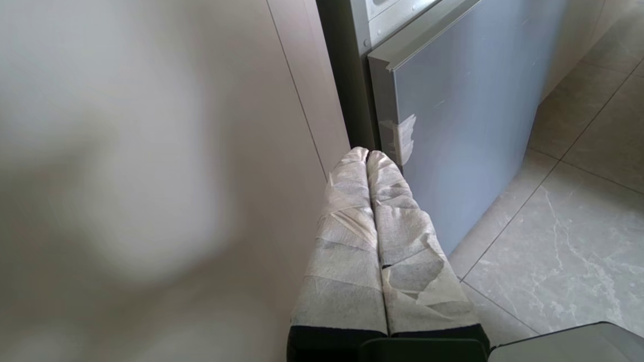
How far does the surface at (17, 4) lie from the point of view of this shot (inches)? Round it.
11
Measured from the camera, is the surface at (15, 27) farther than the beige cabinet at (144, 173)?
no
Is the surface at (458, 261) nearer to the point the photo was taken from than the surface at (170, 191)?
no
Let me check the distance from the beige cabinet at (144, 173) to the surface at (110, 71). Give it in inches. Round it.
5
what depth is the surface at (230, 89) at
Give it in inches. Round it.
17
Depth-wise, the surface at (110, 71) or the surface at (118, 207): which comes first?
surface at (110, 71)
